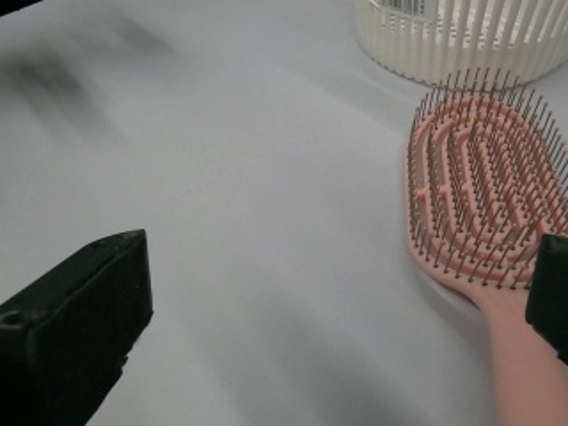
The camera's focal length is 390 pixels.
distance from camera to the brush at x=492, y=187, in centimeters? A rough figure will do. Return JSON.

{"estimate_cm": 17}

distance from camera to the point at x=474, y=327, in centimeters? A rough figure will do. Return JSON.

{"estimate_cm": 15}

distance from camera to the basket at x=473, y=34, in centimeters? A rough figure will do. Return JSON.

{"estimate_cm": 20}

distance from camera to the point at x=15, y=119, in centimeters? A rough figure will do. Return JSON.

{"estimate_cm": 32}

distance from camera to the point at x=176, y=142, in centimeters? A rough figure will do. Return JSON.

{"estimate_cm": 26}

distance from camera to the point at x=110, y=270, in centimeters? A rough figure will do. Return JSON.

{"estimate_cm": 7}

